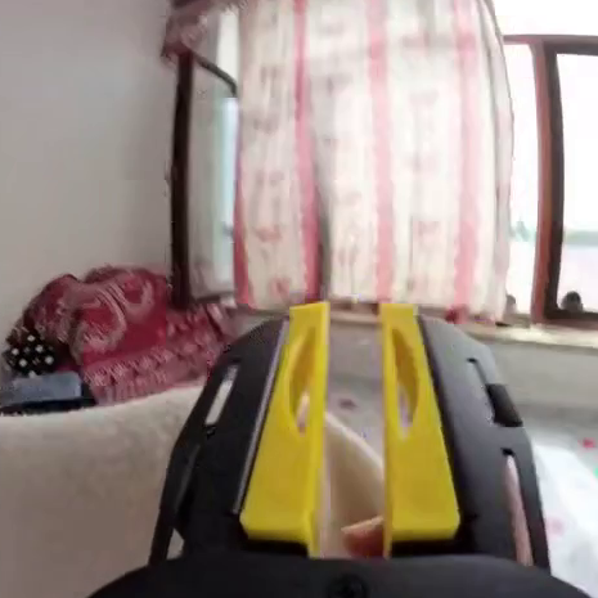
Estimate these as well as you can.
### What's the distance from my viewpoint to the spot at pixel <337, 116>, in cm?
182.9 cm

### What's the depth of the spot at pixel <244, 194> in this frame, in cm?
207.9 cm

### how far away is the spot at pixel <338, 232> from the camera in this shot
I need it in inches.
78.9 in

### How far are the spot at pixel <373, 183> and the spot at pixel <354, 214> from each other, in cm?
19.9 cm

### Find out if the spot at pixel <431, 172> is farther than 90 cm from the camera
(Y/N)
Y

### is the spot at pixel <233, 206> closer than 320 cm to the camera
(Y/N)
Y

